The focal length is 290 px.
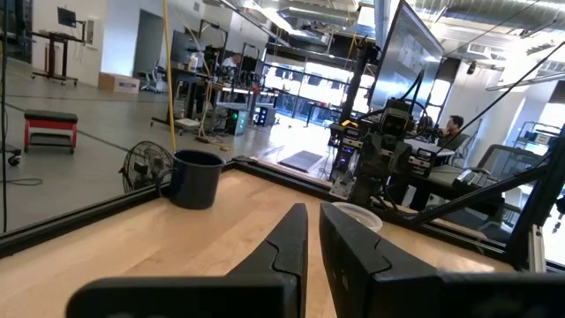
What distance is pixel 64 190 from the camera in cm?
216.5

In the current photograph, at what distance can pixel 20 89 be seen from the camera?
4636 millimetres

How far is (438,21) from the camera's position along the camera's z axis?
408.6 cm

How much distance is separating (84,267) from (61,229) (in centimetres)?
8.4

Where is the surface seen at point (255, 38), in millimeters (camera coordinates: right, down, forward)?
(-576, -2401, 5586)

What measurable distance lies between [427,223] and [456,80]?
5.09 metres

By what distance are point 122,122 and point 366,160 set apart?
4743mm

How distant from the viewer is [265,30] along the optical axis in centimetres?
541.2

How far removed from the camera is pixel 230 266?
1.337 feet

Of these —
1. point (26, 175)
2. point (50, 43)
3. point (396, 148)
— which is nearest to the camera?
point (396, 148)

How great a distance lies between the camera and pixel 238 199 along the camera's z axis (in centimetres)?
63.7

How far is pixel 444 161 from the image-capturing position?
4.512ft

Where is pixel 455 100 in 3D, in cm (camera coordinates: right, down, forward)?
(293.4, -104.7, 489.1)

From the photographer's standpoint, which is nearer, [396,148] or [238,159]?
[396,148]

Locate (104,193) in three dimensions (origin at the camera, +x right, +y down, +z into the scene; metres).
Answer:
(-1.452, 0.250, 2.284)

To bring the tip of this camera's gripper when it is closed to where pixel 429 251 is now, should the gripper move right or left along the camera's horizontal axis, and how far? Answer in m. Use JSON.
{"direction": "right", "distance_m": 0.303}

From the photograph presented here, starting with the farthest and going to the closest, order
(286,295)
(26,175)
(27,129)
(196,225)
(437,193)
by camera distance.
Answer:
(27,129)
(26,175)
(437,193)
(196,225)
(286,295)

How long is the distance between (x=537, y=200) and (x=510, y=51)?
17.085ft

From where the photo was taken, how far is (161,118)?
5150 mm

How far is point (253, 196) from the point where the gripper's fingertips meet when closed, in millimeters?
573

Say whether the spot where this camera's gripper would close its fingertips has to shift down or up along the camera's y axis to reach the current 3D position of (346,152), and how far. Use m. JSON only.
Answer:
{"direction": "up", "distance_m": 0.040}

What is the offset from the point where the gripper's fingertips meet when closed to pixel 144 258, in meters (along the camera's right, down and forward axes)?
(-0.198, 0.109, 0.269)

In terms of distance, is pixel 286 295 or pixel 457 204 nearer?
pixel 286 295

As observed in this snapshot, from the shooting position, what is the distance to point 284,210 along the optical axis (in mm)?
638

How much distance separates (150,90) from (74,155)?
4.11 metres

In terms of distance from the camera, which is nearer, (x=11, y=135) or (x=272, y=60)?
(x=11, y=135)

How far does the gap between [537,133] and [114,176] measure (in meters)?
5.67
